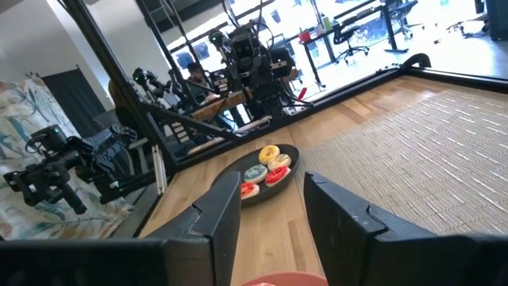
Operator: Is the dark plate at (287, 180) inside 20 centimeters of the manipulator's finger tips? Yes or no?
Robot: no
